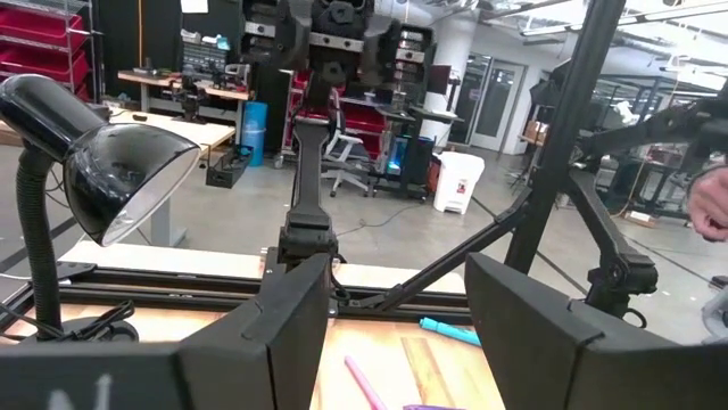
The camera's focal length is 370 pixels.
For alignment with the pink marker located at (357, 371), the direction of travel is left.
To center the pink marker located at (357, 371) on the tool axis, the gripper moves 2.4 centimeters left and 32.5 centimeters down.
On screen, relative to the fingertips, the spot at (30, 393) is lower.
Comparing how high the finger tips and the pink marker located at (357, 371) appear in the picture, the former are higher.
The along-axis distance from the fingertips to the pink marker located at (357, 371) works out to 29.8 centimeters.
